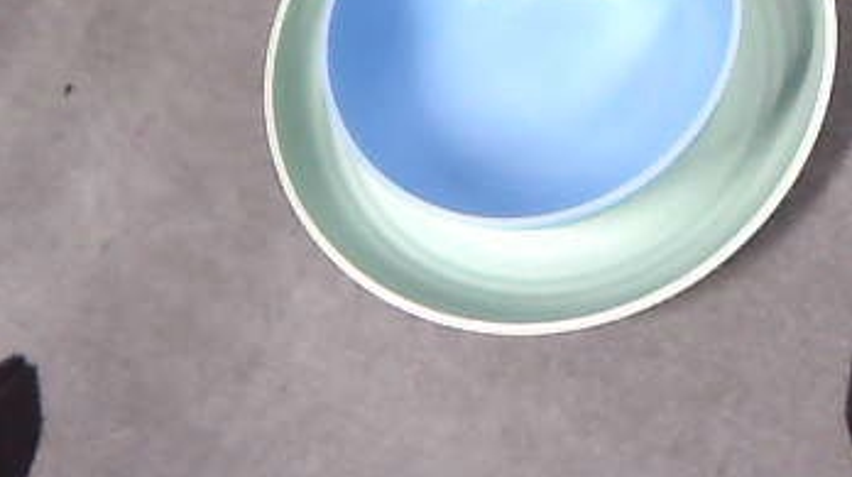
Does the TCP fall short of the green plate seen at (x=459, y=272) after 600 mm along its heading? No
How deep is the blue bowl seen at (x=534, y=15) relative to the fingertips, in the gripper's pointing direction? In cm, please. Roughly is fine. 29 cm
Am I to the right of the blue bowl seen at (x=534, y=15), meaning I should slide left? No
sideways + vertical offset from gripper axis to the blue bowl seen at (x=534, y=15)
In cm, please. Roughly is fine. Right by 3 cm and down by 4 cm
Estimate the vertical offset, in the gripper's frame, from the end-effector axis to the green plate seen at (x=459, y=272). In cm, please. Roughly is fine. Down by 11 cm
